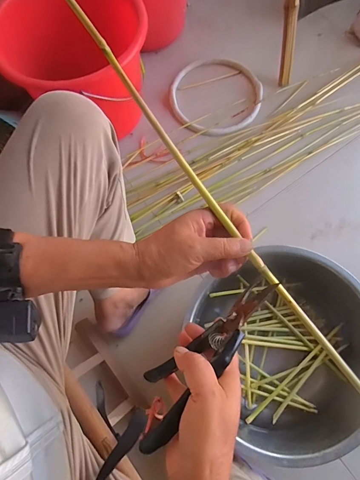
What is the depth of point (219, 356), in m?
0.315
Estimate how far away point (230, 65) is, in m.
0.937
